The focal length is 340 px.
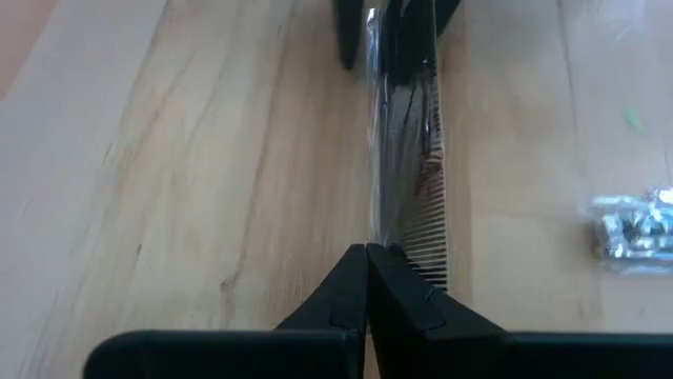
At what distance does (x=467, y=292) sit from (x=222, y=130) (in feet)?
0.34

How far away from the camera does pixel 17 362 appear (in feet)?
0.32

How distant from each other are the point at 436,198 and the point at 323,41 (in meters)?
0.08

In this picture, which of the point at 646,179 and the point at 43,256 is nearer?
the point at 43,256

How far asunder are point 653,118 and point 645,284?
0.231 ft

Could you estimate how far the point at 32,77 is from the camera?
12.9 cm

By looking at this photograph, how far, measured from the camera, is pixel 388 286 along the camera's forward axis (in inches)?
2.96

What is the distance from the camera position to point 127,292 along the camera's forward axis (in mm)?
106

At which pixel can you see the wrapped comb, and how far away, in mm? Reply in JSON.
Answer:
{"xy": [405, 158], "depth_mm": 124}

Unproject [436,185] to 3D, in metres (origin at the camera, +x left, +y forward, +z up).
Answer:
(-0.034, 0.119, 0.002)

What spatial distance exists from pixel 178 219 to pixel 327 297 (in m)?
0.07

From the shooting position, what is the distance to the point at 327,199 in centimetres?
11.9

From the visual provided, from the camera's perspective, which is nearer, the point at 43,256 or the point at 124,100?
the point at 43,256

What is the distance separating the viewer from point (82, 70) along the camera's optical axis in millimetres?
132

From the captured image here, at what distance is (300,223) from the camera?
0.380ft

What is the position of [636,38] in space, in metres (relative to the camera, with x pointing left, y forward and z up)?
(-0.134, 0.152, 0.070)

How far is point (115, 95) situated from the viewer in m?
0.13
